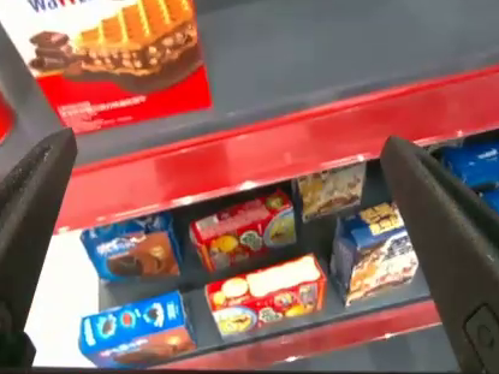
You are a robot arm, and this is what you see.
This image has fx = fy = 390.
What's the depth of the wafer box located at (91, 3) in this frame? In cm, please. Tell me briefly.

It's about 18.2 centimeters away.

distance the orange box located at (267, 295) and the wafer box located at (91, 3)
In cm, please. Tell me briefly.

Roughly 38.3 centimeters in a straight line.

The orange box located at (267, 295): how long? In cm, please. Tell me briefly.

Roughly 13.9 centimeters.

